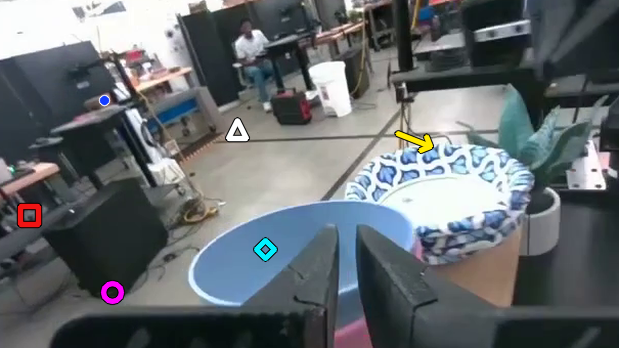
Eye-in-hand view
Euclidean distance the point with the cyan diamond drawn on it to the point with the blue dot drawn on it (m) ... 3.5
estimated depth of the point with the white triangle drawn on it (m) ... 4.8
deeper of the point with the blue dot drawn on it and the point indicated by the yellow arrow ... point with the blue dot drawn on it
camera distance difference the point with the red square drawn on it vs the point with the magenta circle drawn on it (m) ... 0.3
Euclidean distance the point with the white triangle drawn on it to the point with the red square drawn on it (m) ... 2.8
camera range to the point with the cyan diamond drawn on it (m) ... 0.3
